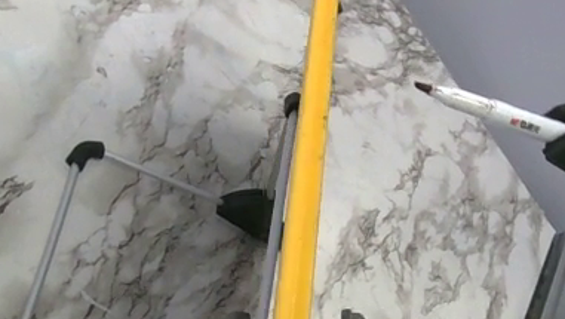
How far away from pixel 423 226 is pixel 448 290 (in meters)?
0.065

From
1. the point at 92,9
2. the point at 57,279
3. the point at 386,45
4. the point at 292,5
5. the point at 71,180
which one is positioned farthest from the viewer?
the point at 386,45

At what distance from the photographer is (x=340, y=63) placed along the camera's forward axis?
2.094 feet

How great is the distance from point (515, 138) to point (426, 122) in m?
0.180

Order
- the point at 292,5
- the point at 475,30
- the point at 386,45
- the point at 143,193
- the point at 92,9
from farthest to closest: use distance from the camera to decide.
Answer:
the point at 475,30
the point at 386,45
the point at 292,5
the point at 92,9
the point at 143,193

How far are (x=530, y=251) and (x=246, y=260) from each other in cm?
43.2

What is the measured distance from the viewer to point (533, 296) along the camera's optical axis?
27.30 inches

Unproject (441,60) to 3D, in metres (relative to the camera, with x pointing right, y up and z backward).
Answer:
(0.195, 0.120, -0.795)

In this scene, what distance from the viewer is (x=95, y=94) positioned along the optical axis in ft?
1.402

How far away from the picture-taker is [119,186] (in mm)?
405

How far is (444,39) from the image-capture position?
2.672ft

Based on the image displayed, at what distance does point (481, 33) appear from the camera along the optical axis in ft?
2.587

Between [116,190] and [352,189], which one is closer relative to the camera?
[116,190]

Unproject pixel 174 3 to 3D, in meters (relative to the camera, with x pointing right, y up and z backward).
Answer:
(-0.082, 0.117, -0.518)

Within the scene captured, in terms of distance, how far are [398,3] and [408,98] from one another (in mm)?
147

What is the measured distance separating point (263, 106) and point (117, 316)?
0.752 feet

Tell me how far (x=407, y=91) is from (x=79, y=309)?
0.456 metres

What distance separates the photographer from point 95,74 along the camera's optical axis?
1.428 ft

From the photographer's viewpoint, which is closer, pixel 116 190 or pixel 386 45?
pixel 116 190

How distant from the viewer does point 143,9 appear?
19.34 inches

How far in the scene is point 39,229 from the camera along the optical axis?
0.358m

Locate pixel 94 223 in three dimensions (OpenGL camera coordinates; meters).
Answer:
(-0.109, -0.038, -0.381)
